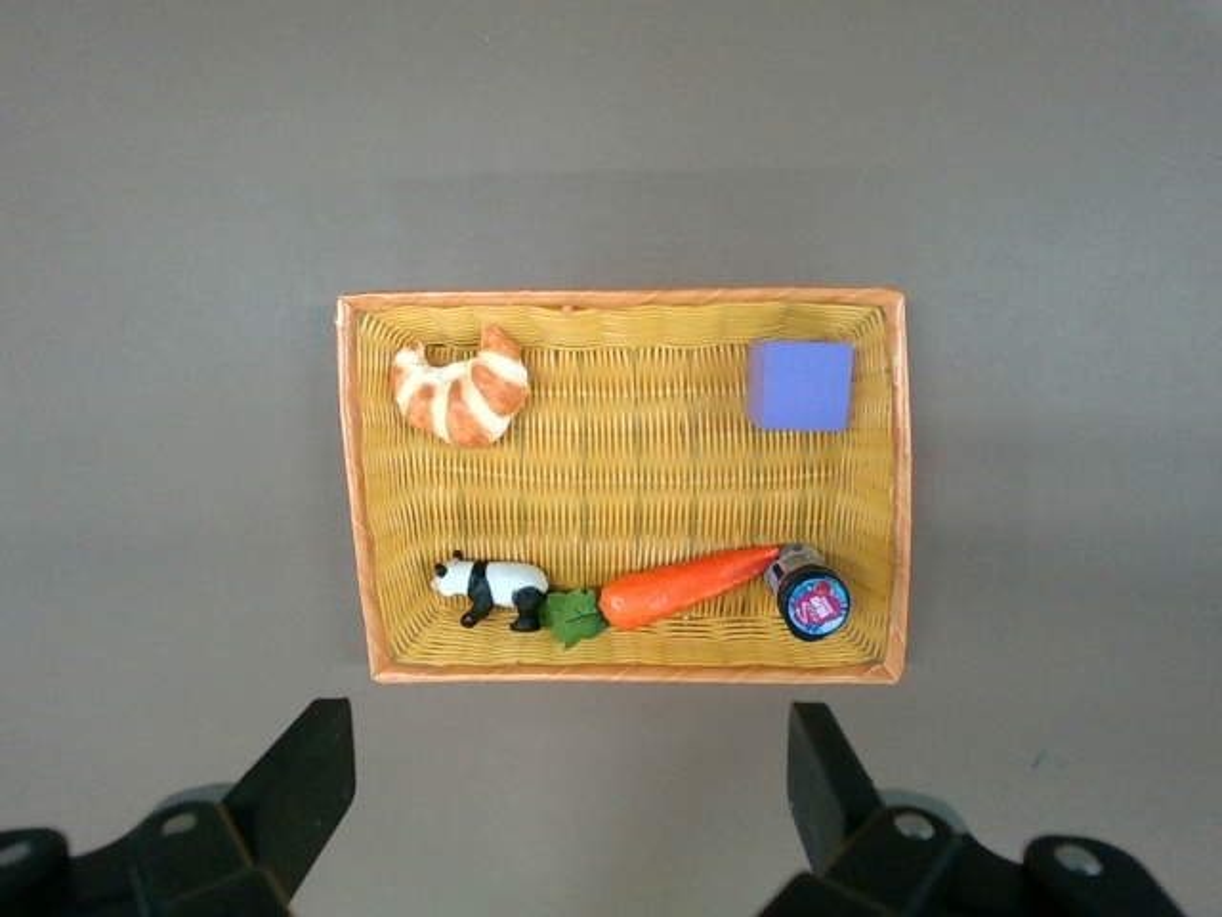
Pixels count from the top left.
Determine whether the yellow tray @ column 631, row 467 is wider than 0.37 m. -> no
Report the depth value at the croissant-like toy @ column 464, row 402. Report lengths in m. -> approx. 0.531 m
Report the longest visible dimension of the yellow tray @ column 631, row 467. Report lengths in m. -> approx. 0.396 m
